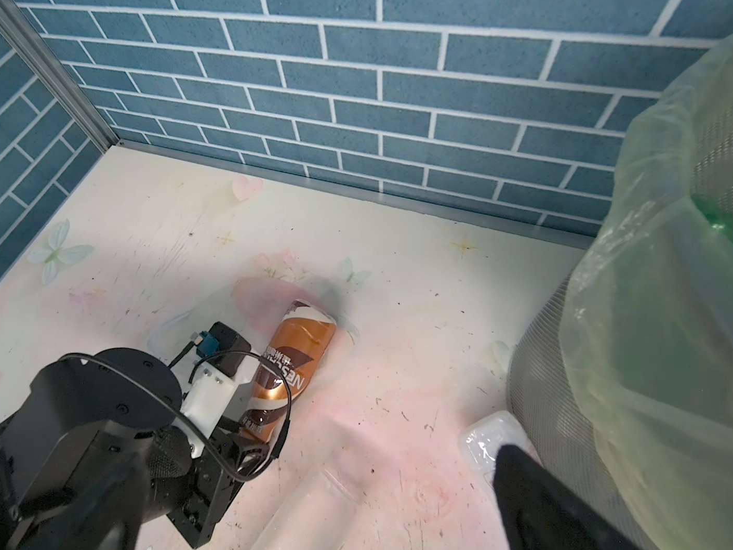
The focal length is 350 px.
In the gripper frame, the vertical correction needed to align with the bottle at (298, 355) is 6 in down.
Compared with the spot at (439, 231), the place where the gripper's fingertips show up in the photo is lower.
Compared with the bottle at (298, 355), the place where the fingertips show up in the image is lower.
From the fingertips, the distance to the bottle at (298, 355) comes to 11 in.
